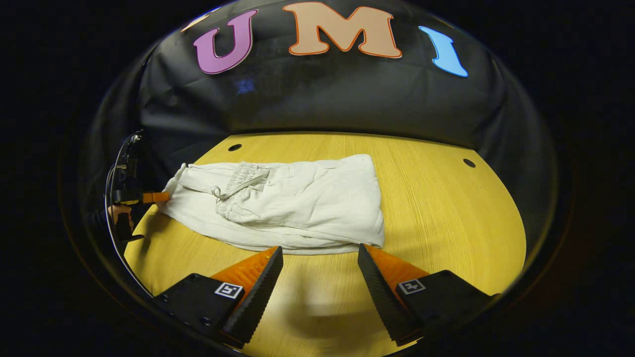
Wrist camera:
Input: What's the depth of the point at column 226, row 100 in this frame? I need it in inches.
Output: 20.0 in.
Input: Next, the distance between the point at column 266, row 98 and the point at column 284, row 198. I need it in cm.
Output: 47.4 cm.
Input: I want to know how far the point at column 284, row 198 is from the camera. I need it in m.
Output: 0.273 m.
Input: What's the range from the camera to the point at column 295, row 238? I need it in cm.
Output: 21.4 cm.
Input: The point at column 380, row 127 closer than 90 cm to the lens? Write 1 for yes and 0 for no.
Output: 1
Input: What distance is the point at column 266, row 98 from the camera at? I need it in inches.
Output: 19.7 in.
